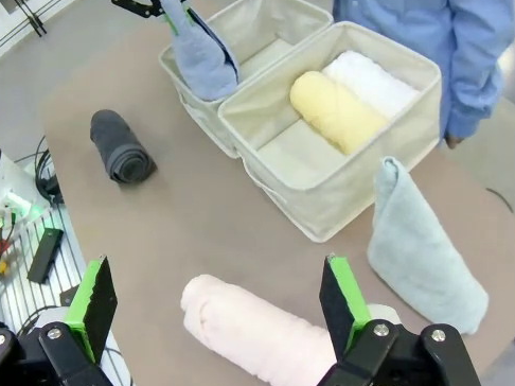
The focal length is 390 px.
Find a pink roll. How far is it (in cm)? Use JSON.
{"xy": [268, 341], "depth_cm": 41.7}
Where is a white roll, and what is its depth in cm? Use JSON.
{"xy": [355, 71], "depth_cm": 59.4}
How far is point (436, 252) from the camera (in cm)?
36.0
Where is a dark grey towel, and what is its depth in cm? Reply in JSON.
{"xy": [129, 164], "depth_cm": 69.5}
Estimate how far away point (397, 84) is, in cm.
54.6
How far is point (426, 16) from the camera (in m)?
0.567
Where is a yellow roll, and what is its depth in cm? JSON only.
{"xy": [347, 121], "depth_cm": 55.2}
